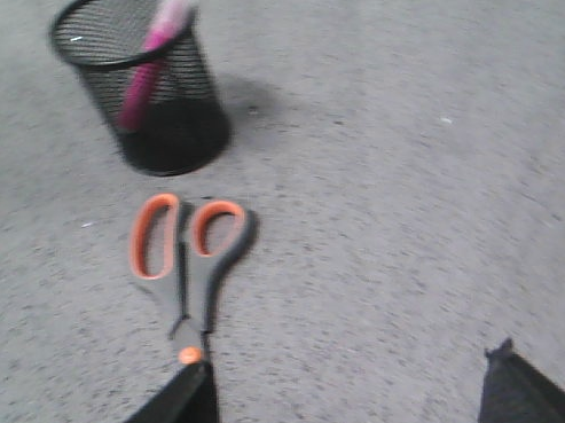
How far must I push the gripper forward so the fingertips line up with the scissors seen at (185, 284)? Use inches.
About 8.1 inches
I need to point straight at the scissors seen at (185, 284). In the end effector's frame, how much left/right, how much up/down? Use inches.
3.8 inches left / 2.7 inches down
